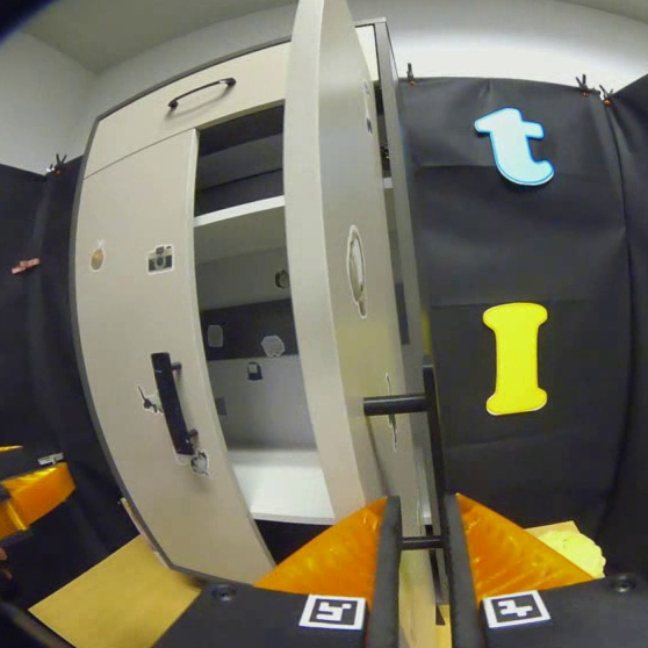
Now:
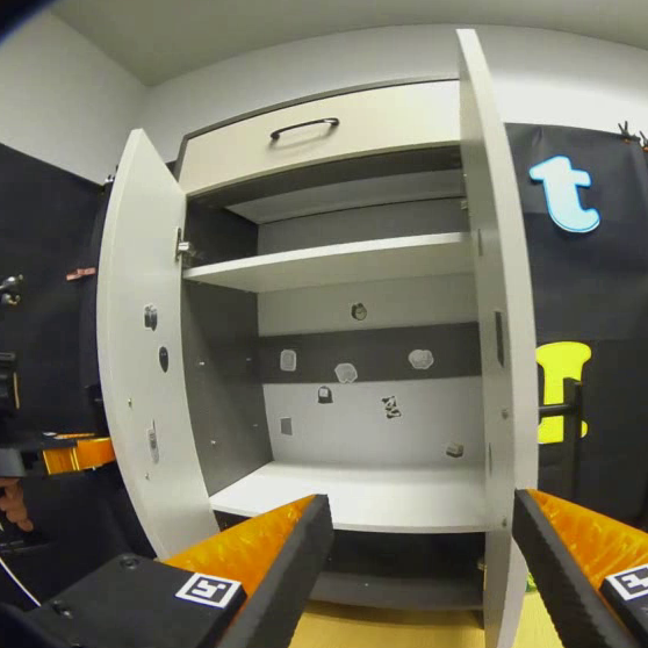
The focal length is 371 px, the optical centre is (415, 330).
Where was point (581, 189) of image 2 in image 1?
[532, 141]
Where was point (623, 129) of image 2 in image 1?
[580, 82]
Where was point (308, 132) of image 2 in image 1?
[204, 96]
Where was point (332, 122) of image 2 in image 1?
[228, 82]
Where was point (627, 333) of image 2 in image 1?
[588, 293]
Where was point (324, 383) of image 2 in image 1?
[253, 358]
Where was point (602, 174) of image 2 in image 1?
[556, 126]
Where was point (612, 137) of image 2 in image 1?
[569, 90]
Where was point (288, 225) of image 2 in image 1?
[210, 195]
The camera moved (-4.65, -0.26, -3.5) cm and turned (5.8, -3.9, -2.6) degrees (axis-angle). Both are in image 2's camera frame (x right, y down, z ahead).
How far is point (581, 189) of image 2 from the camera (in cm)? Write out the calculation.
Same point in image 1: (532, 141)
Lens distortion: too large to triangulate
Depth ≈ 48.4 cm
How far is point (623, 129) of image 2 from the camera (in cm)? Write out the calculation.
Same point in image 1: (580, 82)
Lens distortion: too large to triangulate
Depth ≈ 50.2 cm
